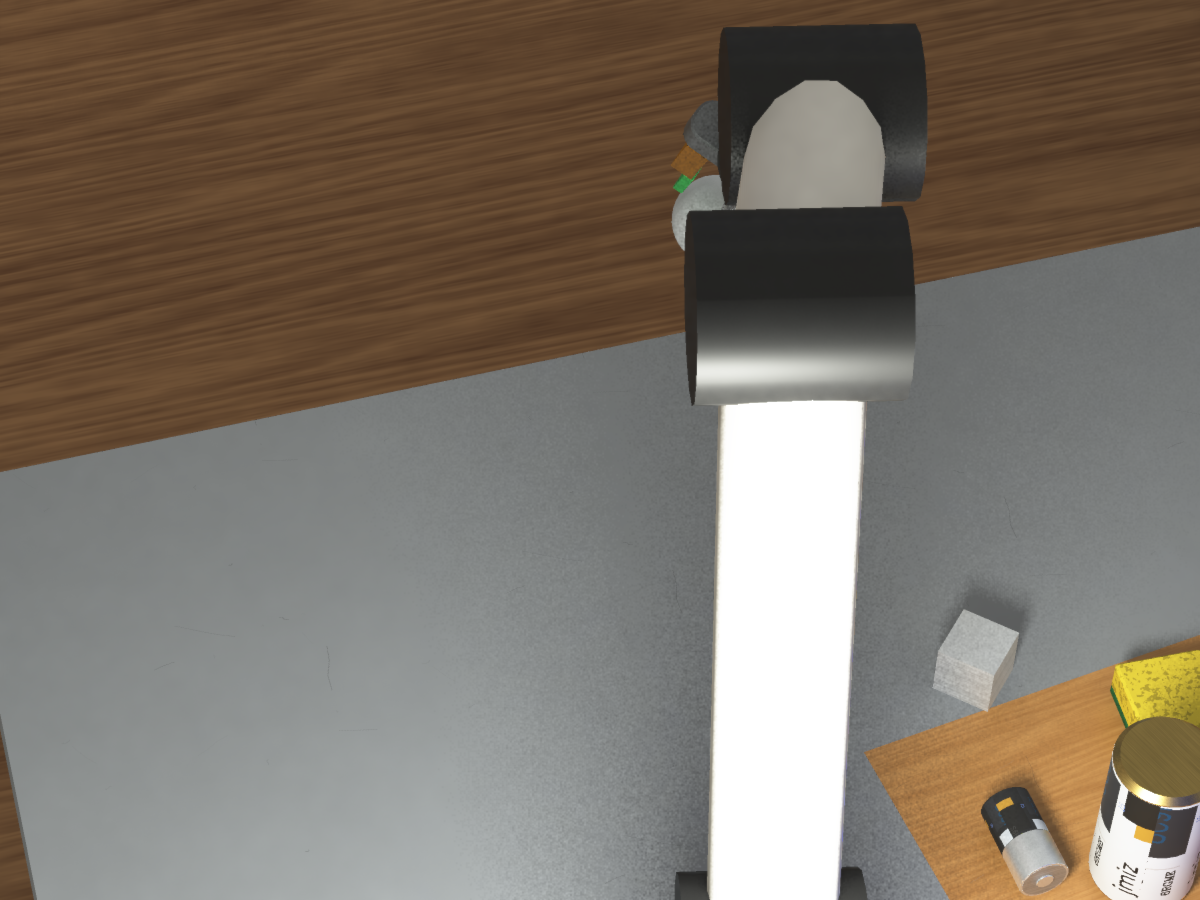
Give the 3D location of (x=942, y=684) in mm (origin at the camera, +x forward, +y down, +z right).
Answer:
(2052, 154, 224)

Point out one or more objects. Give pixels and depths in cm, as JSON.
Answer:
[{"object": "cube", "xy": [975, 660], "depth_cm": 202.6}, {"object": "battery", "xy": [1024, 841], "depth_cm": 194.4}]

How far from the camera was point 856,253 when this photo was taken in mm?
1430

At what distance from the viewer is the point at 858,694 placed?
2057 millimetres

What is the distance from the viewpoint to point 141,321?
10.182ft

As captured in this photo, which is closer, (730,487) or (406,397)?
(730,487)

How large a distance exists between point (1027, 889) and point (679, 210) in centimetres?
47.3

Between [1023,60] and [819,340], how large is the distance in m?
2.00

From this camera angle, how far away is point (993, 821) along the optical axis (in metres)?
1.96

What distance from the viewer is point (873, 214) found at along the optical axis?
1452 mm

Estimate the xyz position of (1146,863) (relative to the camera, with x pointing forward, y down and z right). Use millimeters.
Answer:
(1905, 251, 332)

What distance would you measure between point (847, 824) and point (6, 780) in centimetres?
101.3

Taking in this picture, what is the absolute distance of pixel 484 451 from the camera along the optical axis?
219.2cm

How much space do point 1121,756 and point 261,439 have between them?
0.66 m

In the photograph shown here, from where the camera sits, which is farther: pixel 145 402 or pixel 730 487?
pixel 145 402

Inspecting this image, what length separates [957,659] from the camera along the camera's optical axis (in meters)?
2.03

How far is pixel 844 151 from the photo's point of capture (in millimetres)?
1532

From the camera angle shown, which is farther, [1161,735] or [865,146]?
[1161,735]
